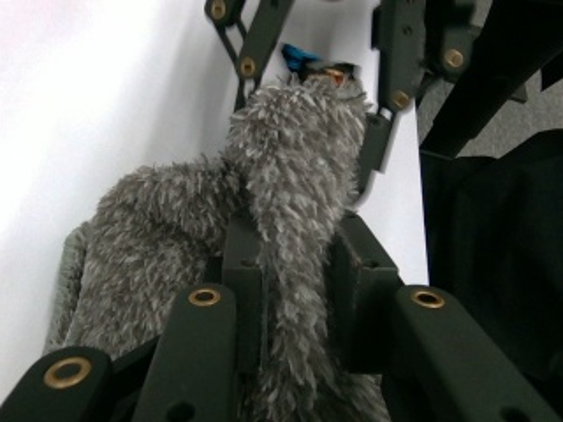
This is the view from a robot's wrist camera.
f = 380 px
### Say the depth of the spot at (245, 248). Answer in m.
0.085

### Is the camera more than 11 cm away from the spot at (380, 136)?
Yep.

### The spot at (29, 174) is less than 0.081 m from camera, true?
Nope.

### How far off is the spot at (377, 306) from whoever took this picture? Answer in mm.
79

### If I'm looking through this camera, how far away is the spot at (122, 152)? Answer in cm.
18.7

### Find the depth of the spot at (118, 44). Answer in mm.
211

